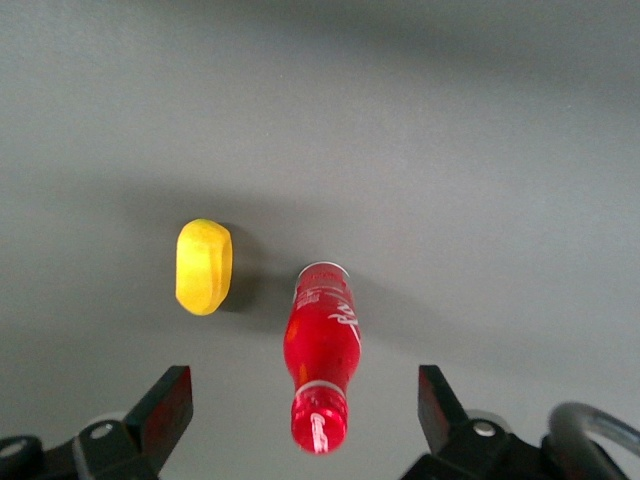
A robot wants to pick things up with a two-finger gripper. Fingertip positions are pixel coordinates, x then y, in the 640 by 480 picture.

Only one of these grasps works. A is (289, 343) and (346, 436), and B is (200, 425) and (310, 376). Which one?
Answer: A

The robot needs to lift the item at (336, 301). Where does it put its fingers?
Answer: [[277, 380], [362, 378]]

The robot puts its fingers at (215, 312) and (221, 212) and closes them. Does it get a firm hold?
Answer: Yes

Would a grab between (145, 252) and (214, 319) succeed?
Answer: No

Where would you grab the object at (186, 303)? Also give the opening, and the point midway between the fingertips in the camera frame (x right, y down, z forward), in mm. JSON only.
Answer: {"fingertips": [[173, 296], [246, 229]], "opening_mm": 89, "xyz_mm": [-98, 20, 325]}

